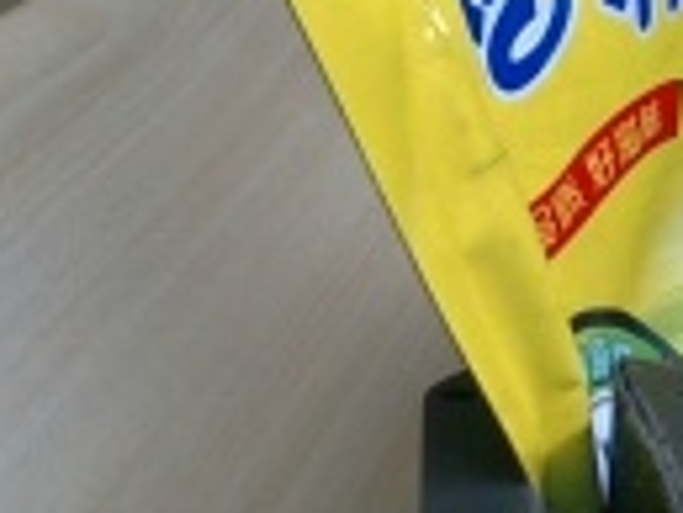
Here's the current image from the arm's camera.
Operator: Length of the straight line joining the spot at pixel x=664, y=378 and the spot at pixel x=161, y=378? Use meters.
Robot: 0.106 m.
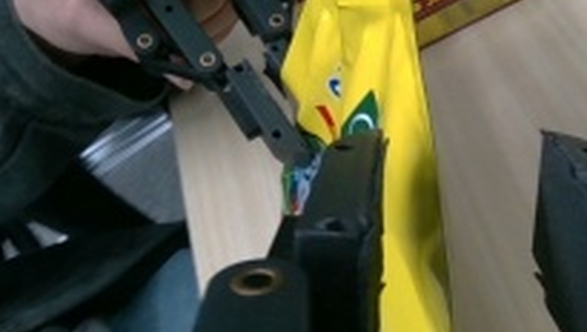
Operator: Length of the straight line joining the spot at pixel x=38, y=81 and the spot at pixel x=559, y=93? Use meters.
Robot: 0.276 m.
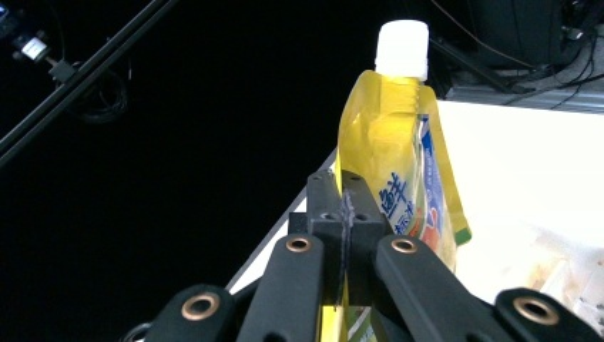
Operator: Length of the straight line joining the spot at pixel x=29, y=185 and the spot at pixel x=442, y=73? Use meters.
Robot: 1.556 m.
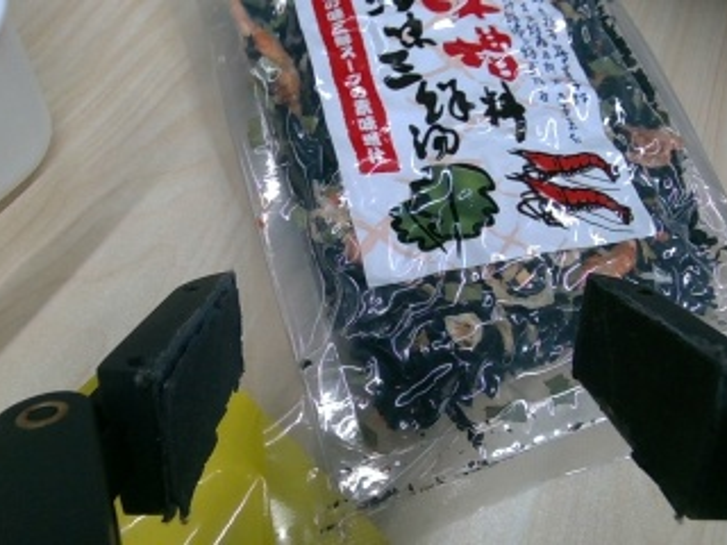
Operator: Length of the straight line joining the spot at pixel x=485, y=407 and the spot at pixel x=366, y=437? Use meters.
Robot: 0.032 m.
